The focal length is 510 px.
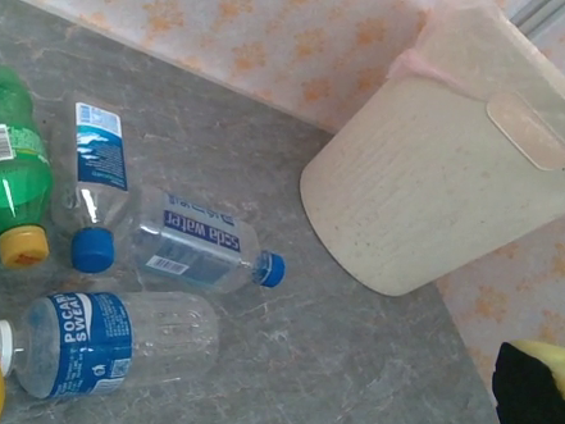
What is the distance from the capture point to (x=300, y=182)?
67.4 centimetres

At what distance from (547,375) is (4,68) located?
40.6 cm

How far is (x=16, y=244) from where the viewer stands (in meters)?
0.313

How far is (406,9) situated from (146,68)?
1.292 ft

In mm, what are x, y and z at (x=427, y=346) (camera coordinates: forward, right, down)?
(656, 179, 167)

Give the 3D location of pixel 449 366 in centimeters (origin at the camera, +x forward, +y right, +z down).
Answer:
(66.3, 20.8, 19.4)

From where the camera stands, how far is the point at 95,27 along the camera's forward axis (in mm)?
586

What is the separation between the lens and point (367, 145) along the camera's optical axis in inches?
23.07

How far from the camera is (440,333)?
0.699 metres

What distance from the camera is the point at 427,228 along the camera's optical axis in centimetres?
56.4

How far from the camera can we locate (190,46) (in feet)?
2.227

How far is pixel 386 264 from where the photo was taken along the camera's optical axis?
610 millimetres

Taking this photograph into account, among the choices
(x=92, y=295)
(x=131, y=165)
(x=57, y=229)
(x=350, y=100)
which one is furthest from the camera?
(x=350, y=100)

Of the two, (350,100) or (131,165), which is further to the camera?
(350,100)

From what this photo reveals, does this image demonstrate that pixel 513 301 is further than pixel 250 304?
Yes

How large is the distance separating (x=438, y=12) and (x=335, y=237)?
0.902 ft

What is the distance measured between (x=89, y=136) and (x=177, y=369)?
0.194 m

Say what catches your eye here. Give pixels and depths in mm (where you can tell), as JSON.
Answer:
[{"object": "Pocari Sweat bottle", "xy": [106, 343], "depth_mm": 296}, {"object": "clear blue-capped bottle", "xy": [201, 246]}]
